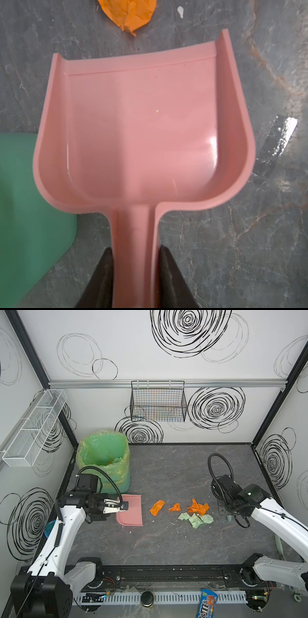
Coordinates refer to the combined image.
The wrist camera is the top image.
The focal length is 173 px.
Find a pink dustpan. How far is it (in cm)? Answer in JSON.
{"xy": [141, 127], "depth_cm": 12.5}
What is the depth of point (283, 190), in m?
0.18
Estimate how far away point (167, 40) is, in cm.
19.6
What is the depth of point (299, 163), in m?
0.17
